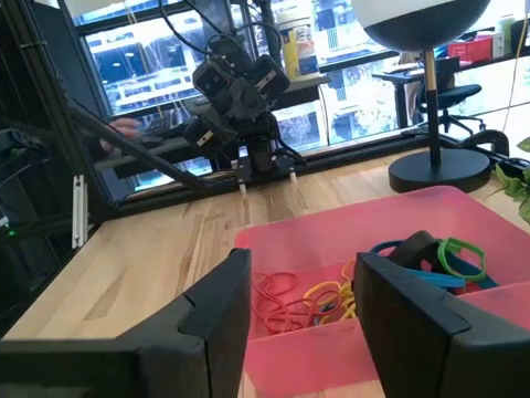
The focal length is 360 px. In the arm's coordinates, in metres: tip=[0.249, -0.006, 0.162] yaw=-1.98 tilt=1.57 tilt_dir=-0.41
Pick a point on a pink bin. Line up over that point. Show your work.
Pink bin: at (311, 359)
Spot straight below the gripper: below the image
Offset right in the image ≈ -0.014 m
Offset up in the image ≈ 0.108 m
Image right, in the arm's axes = (cos(yaw), sin(yaw)) = (cos(-1.98), sin(-1.98)) = (-0.398, -0.917)
Image up, in the arm's axes = (-sin(yaw), cos(yaw)) = (0.917, -0.398)
Move = offset right * image right + offset up * image up = -0.014 * (-0.398, -0.917) + 0.108 * (0.917, -0.398) = (0.105, -0.030) m
Goal = tip + move = (0.249, -0.006) + (0.105, -0.030) = (0.354, -0.036) m
Distance to move = sqrt(0.105^2 + (-0.030)^2) = 0.109 m
Lined up before moving (within 0.02 m)? 0.109 >= 0.02, so no
